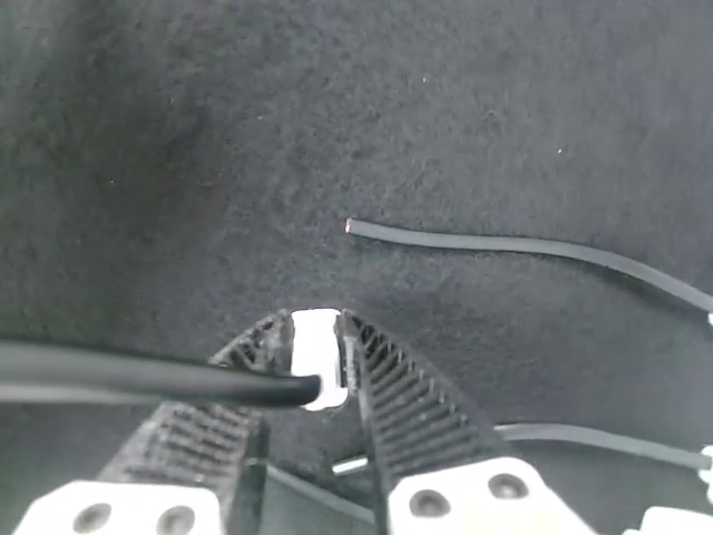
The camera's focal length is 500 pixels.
As far as I can tell, the surface at (23, 109) is 155 millimeters from the camera.
The camera is separated from the small white plug at pixel (314, 357) by 117 millimeters.
In this image, the depth of the surface at (175, 239) is roughly 159 millimeters.
Going straight from the surface at (175, 239) to the small white plug at pixel (314, 357) covers 69 millimeters.
From the viewpoint of this photo, the surface at (315, 38) is 163 millimeters away.
In the real scene, the surface at (538, 95) and the surface at (23, 109) are separated by 163 millimeters, point to point.
The depth of the surface at (301, 360) is 117 millimeters.
